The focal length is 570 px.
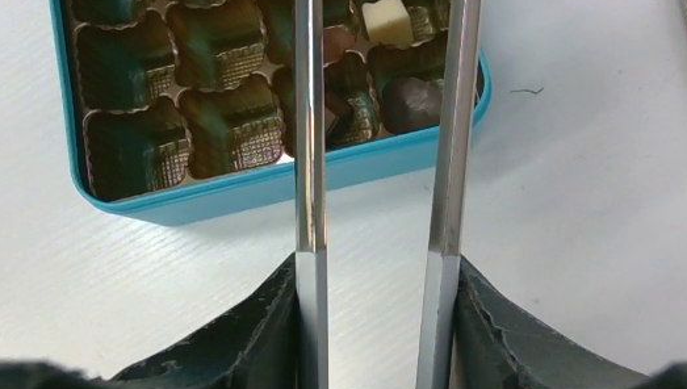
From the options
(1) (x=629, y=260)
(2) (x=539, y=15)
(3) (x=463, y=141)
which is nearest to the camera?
(3) (x=463, y=141)

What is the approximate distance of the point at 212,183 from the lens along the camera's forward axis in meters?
0.24

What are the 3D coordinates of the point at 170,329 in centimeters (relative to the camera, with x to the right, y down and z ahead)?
(-8.6, 6.8, 29.1)

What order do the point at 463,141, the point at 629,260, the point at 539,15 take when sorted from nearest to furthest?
the point at 463,141
the point at 629,260
the point at 539,15

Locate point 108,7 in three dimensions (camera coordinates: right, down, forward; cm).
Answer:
(-11.2, -8.9, 27.9)

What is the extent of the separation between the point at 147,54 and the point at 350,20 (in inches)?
3.88

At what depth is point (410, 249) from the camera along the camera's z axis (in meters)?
0.28

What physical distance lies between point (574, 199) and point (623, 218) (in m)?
0.03

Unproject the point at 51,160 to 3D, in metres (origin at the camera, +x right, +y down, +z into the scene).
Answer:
(-0.155, -0.018, 0.315)

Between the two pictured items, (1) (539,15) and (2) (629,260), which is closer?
(2) (629,260)

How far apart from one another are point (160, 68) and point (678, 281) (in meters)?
0.27

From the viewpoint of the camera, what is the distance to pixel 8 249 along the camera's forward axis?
0.31 meters

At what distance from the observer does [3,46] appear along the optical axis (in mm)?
330

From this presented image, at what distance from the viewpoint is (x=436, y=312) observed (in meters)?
0.12

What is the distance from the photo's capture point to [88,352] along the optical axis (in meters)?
0.29

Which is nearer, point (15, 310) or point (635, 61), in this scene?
point (635, 61)

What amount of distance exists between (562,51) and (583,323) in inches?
5.44

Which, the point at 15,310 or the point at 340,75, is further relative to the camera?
the point at 15,310

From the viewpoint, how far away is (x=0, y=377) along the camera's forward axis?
0.117 feet

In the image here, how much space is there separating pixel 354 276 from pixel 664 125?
17.3 cm

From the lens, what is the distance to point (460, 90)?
0.370 ft

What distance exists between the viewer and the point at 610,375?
2.64 inches

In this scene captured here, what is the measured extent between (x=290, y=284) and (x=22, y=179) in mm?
258
